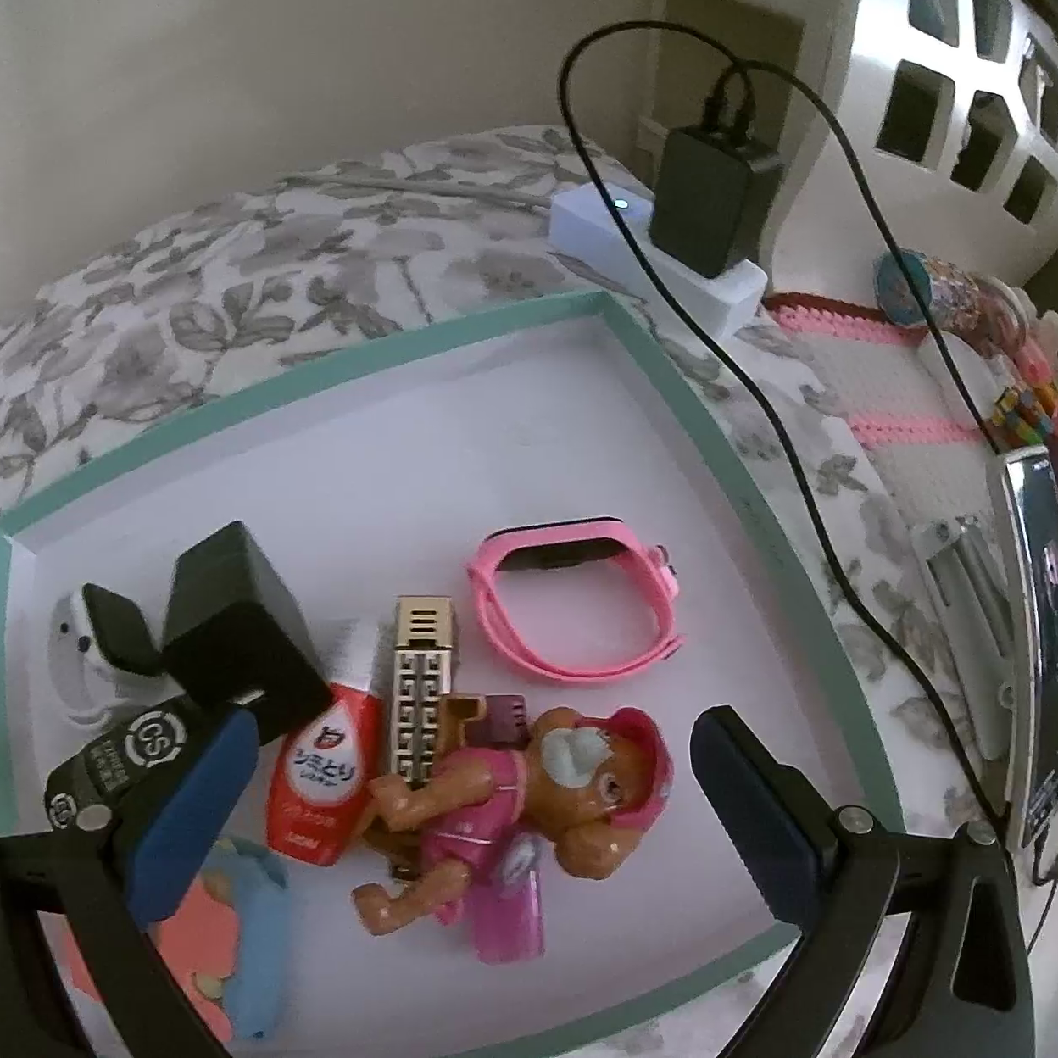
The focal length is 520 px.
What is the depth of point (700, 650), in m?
0.154
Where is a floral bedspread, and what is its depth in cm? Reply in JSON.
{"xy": [241, 287], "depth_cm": 23.8}
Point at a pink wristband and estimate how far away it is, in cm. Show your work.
Position in the image: (580, 540)
Endpoints: (566, 522), (585, 684)
Size in pixels = sqrt((585 - 566)^2 + (684 - 522)^2) = 163 px
True size: about 4.7 cm
Distance from the camera = focal length * true size / size in pixels = 520 * 4.7 / 163 = 15.0 cm
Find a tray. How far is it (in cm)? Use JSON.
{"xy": [373, 464], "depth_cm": 18.9}
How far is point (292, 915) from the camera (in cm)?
12.6
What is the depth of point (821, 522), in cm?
16.3
